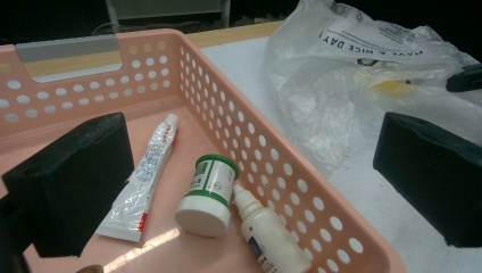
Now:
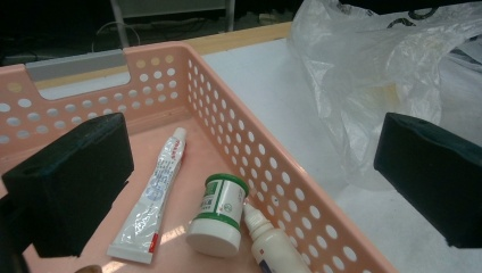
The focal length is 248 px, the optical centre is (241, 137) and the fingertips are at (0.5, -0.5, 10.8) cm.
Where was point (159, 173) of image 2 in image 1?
[149, 156]
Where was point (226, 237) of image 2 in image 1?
[216, 213]
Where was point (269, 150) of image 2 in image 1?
[259, 128]
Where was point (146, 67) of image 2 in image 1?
[138, 53]
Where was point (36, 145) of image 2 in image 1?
[26, 128]
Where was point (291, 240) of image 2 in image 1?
[280, 219]
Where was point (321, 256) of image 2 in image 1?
[309, 232]
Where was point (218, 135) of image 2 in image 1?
[210, 121]
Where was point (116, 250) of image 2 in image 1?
[104, 229]
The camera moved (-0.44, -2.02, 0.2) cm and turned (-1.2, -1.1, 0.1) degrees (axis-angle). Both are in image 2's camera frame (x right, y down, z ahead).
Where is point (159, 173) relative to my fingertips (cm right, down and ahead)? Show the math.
In image 1: (149, 156)
Lens distortion: small
With the camera's turn undone = (149, 156) rotated by (1.2, 1.1, -0.1) degrees = (155, 151)
Parallax in y = 151 − 173 = -22 px
Pixels from centre = 151 − 137 = 14 px
Depth = (focal length × move down − pixels from centre × move ahead) / parallax = (248 × (-2.02) − 14 × 0.2) / (-22) = (-500.96 − 2.8) / (-22) = -503.76 / (-22) = 22.9 cm
Right of the camera = (x − centre x) × depth / focal length = (159 − 241) × 22.9 / 248 = -7.6 cm
Down from the camera = (y − centre y) × depth / focal length = (173 − 137) × 22.9 / 248 = 3.3 cm
From the fingertips = (right, down, depth) − fingertips = (-7.6, 3.3, 22.9) − (0.5, -0.5, 10.8) = (-8.1, 3.8, 12.1) cm
Between the fingers? no
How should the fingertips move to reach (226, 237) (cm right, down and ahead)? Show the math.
In image 1: (216, 213)
Lens distortion: small
With the camera's turn undone = (216, 213) rotated by (1.2, 1.1, -0.1) degrees = (221, 207)
Parallax in y = 207 − 237 = -30 px
Pixels from centre = 207 − 137 = 70 px
Depth = (focal length × move down − pixels from centre × move ahead) / parallax = (248 × (-2.02) − 70 × 0.2) / (-30) = (-500.96 − 14) / (-30) = -514.96 / (-30) = 17.2 cm
Right of the camera = (x − centre x) × depth / focal length = (226 − 241) × 17.2 / 248 = -1.0 cm
Down from the camera = (y − centre y) × depth / focal length = (237 − 137) × 17.2 / 248 = 6.9 cm
From the fingertips = (right, down, depth) − fingertips = (-1.0, 6.9, 17.2) − (0.5, -0.5, 10.8) = (-1.5, 7.4, 6.4) cm
Between the fingers? no
